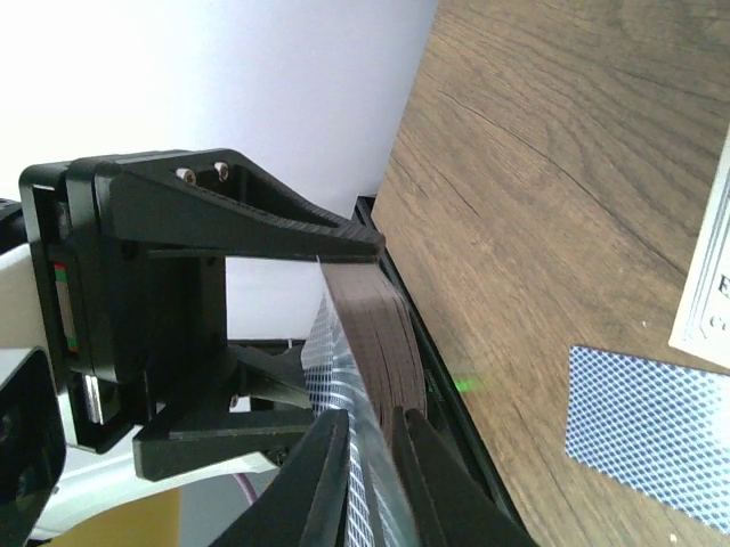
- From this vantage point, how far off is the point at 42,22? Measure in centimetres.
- 40.5 cm
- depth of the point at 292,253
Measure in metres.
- 0.129 m
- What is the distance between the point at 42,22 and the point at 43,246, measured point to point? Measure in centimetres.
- 40.7 cm
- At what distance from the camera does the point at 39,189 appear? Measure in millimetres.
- 124 mm
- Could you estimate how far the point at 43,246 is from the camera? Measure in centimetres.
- 12.9 cm
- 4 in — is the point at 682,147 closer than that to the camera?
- nope
